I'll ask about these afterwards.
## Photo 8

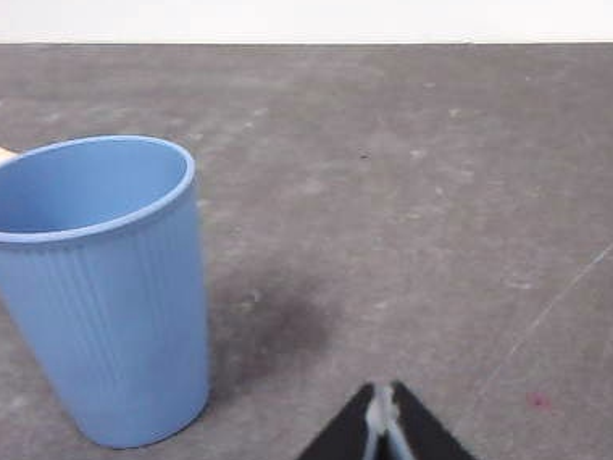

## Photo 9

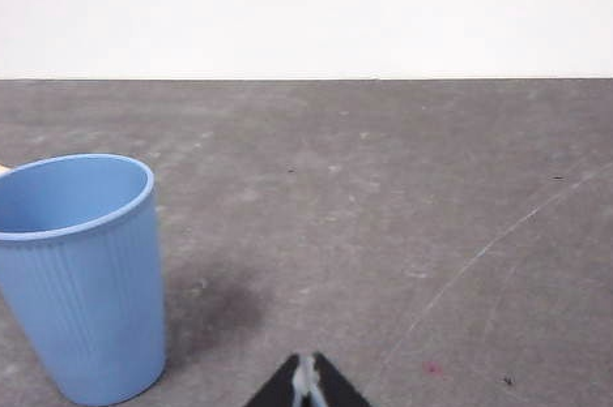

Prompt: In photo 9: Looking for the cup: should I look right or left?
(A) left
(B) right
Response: (A) left

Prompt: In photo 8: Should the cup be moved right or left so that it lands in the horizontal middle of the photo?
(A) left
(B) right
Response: (B) right

